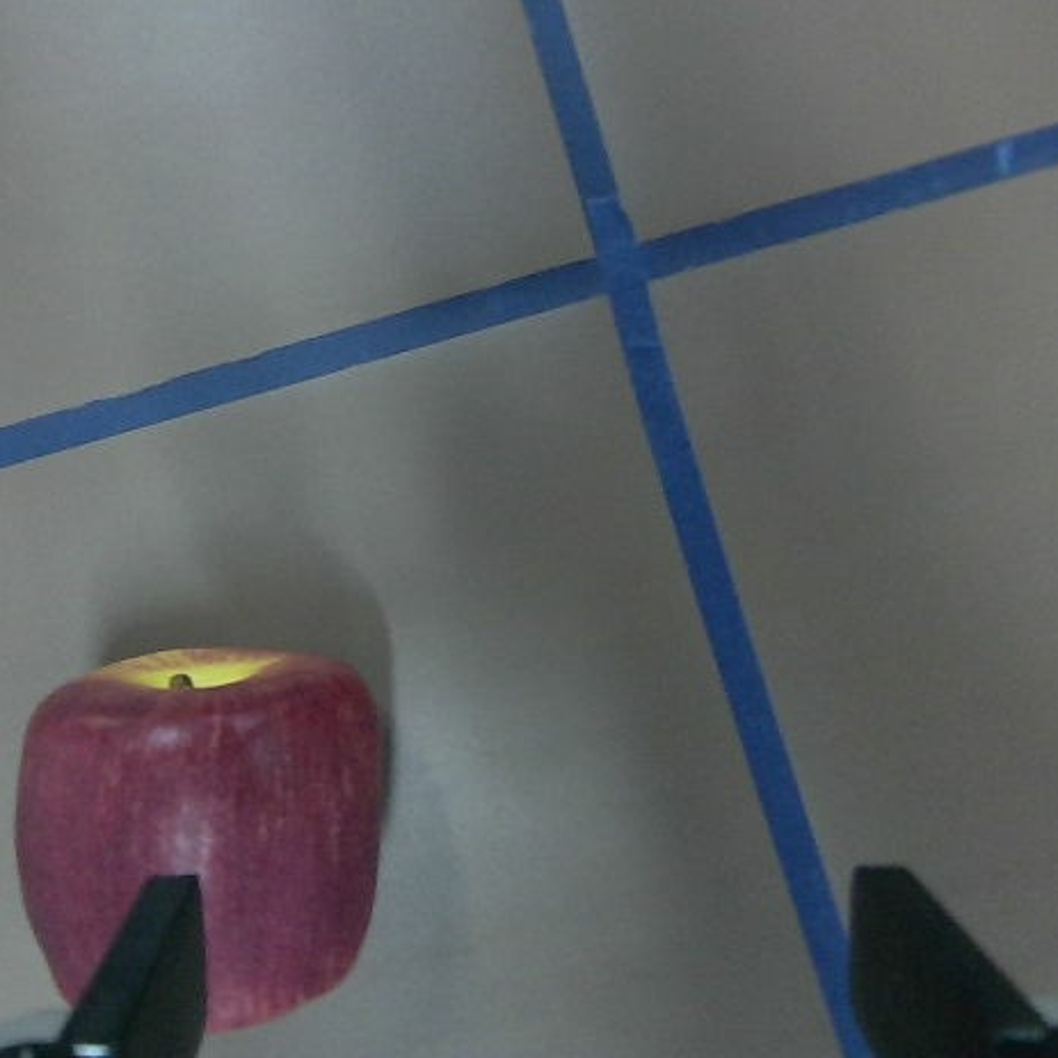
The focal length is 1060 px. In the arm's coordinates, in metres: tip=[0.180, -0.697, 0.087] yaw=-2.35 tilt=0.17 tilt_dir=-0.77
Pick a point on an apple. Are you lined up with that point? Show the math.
Apple: at (220, 766)
Where the gripper would land: (495, 777)
Offset right in the image ≈ -0.054 m
Offset up in the image ≈ 0.014 m
Image right, in the arm's axes = (cos(yaw), sin(yaw)) = (cos(-2.35), sin(-2.35)) = (-0.703, -0.711)
Image up, in the arm's axes = (-sin(yaw), cos(yaw)) = (0.711, -0.703)
Move = offset right × image right + offset up × image up = -0.054 × (-0.703, -0.711) + 0.014 × (0.711, -0.703) = (0.048, 0.029) m
Target = tip + move = (0.180, -0.697) + (0.048, 0.029) = (0.228, -0.668) m
Length of the move = √(0.048² + 0.029²) = 0.056 m
Lined up (within 0.02 m)? 0.056 ≥ 0.02, so no
